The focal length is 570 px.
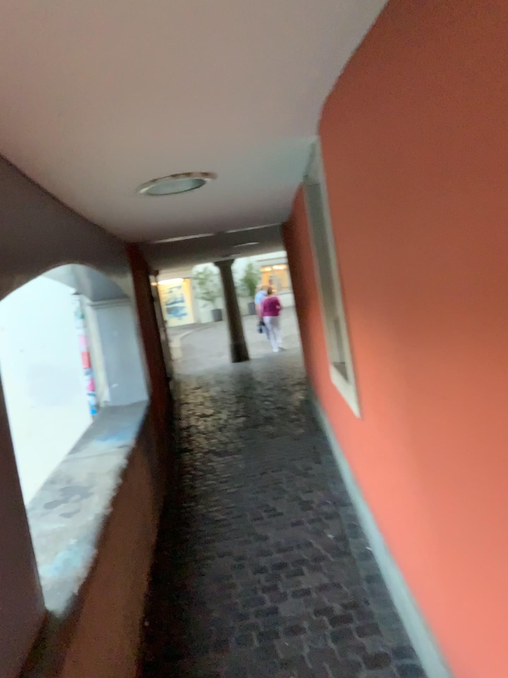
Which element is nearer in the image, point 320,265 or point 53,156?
point 53,156

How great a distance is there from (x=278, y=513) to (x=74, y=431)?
4.45ft

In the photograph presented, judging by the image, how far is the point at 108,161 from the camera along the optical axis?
2115 millimetres

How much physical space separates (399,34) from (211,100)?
657mm

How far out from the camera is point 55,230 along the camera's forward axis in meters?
2.60

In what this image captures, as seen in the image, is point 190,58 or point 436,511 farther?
point 436,511

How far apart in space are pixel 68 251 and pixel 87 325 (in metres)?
1.66

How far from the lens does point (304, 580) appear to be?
2.63 metres

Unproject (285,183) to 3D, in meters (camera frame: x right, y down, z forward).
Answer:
(0.19, -0.88, 3.36)

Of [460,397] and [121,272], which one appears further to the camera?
[121,272]

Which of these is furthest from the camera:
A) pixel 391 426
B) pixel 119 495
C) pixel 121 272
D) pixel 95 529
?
pixel 121 272

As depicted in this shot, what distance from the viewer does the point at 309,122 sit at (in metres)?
2.18

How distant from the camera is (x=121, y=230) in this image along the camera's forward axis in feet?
13.4

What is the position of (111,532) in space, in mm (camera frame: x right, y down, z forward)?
(-554, 784, 2227)

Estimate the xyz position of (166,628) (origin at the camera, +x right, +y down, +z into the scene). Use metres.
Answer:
(-0.37, 1.27, 2.44)

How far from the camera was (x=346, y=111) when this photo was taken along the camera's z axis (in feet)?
5.19

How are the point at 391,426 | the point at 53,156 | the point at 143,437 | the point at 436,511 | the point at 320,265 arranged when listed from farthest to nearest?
1. the point at 143,437
2. the point at 320,265
3. the point at 53,156
4. the point at 391,426
5. the point at 436,511

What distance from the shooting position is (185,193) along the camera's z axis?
10.2ft

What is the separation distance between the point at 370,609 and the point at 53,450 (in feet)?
5.86

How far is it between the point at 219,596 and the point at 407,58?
2348 mm

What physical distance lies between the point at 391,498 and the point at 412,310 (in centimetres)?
83

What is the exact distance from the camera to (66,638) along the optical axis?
1.56 m

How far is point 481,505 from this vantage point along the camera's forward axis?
1.20m
